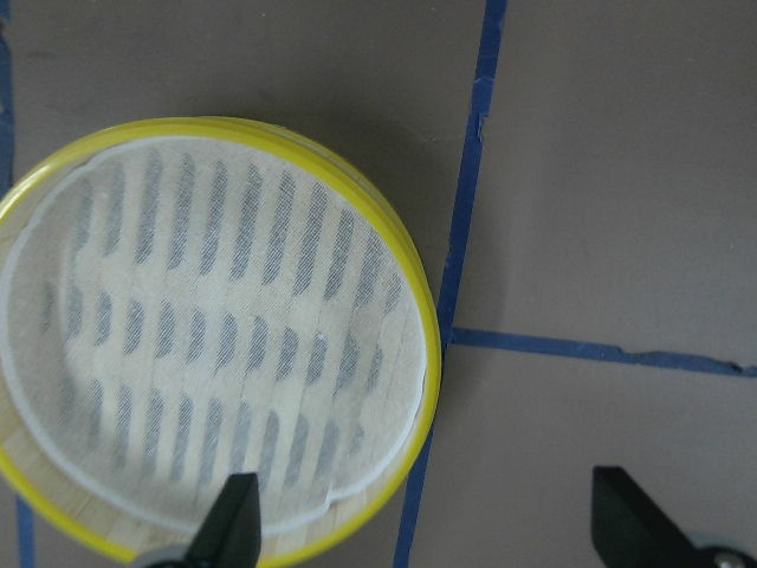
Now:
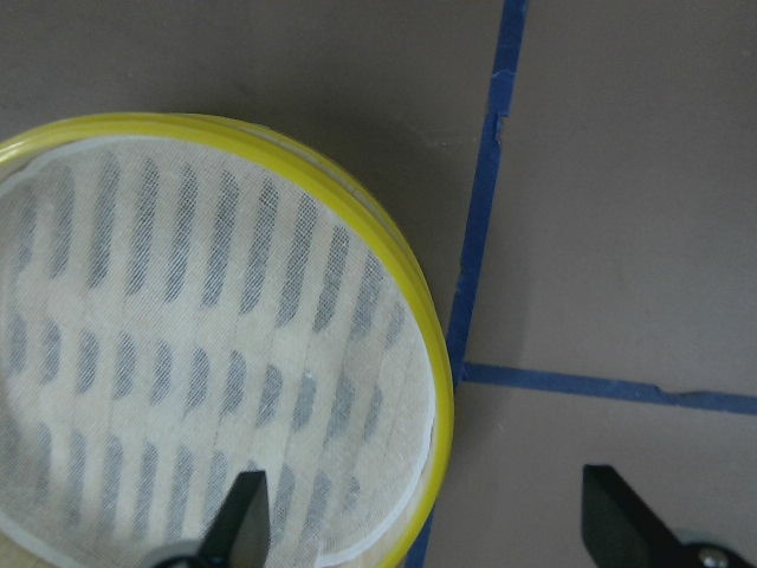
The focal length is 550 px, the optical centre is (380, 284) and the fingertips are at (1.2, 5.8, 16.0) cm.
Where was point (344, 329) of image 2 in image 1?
[350, 297]
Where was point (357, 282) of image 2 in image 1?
[361, 257]
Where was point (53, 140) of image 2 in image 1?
[110, 140]
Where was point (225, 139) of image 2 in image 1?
[251, 137]
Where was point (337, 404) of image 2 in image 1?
[344, 360]
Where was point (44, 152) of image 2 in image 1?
[102, 150]
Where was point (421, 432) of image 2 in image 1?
[415, 383]
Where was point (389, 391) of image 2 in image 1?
[389, 349]
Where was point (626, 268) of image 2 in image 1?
[591, 244]
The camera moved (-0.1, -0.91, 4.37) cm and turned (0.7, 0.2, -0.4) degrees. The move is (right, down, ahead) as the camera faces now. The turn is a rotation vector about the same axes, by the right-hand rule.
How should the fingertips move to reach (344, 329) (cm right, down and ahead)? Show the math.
Match in image 1: (350, 297)
Lens distortion: small
With the camera's turn undone = (350, 297) rotated by (-0.7, -0.2, 0.4) degrees = (348, 304)
Shift in y = 304 - 329 = -25 px
Pixels from centre = 304 - 284 = 20 px
Depth = (focal length * move down - pixels from centre * move ahead) / shift = (550 * (-0.91) - 20 * 4.37) / (-25) = (-500.5 - 87.4) / (-25) = -587.9 / (-25) = 23.5 cm
Right of the camera = (x - centre x) * depth / focal length = (344 - 380) * 23.5 / 550 = -1.5 cm
Down from the camera = (y - centre y) * depth / focal length = (329 - 284) * 23.5 / 550 = 1.9 cm
Offset = (right, down, depth) - fingertips = (-1.5, 1.9, 23.5) - (1.2, 5.8, 16.0) = (-2.7, -3.9, 7.5) cm
Would closing now pinch that exact spot? no
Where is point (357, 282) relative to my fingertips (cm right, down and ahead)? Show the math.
Match in image 1: (361, 257)
Lens distortion: small
With the camera's turn undone = (361, 257) rotated by (-0.7, -0.2, 0.4) degrees = (359, 264)
Shift in y = 264 - 282 = -18 px
Pixels from centre = 264 - 284 = -20 px
Depth = (focal length * move down - pixels from centre * move ahead) / shift = (550 * (-0.91) - (-20) * 4.37) / (-18) = (-500.5 - (-87.4)) / (-18) = -413.1 / (-18) = 23.0 cm
Right of the camera = (x - centre x) * depth / focal length = (357 - 380) * 23.0 / 550 = -1.0 cm
Down from the camera = (y - centre y) * depth / focal length = (282 - 284) * 23.0 / 550 = -0.1 cm
Offset = (right, down, depth) - fingertips = (-1.0, -0.1, 23.0) - (1.2, 5.8, 16.0) = (-2.2, -5.9, 7.0) cm
Would closing now pinch that exact spot? no
